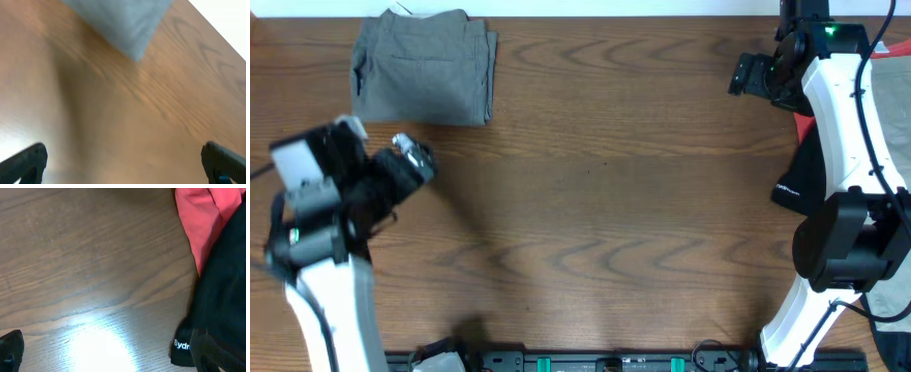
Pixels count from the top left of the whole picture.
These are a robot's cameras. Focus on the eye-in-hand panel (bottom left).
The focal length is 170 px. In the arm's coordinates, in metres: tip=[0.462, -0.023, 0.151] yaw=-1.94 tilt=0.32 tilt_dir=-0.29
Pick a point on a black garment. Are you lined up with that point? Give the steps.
Black garment: pixel (233, 287)
Going straight down, the gripper lands at: (108, 293)
Error right in the picture ≈ 0.167 m
Error up in the picture ≈ 0.014 m
Picture right, in the arm's axes = (cos(yaw), sin(yaw)) = (cos(-1.94), sin(-1.94)) = (-0.361, -0.933)
Picture up, in the arm's axes = (-sin(yaw), cos(yaw)) = (0.933, -0.361)
Move = error right * picture right + error up * picture up = 0.167 * (-0.361, -0.933) + 0.014 * (0.933, -0.361) = (-0.047, -0.161) m
Target = tip + move = (0.462, -0.023) + (-0.047, -0.161) = (0.415, -0.184) m
Length of the move = sqrt((-0.047)^2 + (-0.161)^2) = 0.168 m
Lined up (within 0.02 m)? 0.168 >= 0.02, so no
